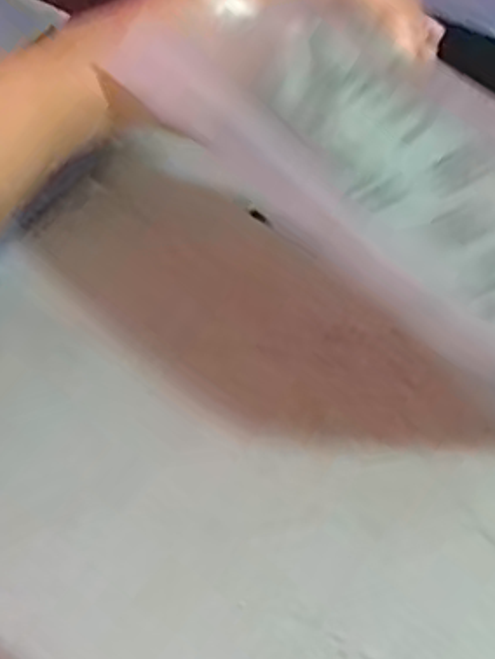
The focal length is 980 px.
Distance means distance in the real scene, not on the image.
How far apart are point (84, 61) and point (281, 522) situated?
417 millimetres

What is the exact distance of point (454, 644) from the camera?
614mm

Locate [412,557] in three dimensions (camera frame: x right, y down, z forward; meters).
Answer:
(0.106, 0.144, 0.645)

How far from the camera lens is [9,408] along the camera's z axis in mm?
717

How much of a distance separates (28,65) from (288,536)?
0.42 meters

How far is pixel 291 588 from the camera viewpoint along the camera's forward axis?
654mm

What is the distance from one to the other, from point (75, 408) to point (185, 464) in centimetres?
8.9

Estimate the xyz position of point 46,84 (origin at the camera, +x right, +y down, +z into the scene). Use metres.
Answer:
(-0.068, -0.083, 0.328)

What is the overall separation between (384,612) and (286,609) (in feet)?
0.20

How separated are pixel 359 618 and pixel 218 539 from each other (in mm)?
107

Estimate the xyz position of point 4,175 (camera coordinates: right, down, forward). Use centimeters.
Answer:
(-8.2, -5.3, 33.2)

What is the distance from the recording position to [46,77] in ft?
1.08

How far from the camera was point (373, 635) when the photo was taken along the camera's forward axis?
628mm

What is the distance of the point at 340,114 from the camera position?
27.9cm

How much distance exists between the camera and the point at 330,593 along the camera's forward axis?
64.8 centimetres

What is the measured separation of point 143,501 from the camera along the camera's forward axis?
27.36 inches

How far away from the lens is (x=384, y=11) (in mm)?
319

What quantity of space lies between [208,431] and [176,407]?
0.03m
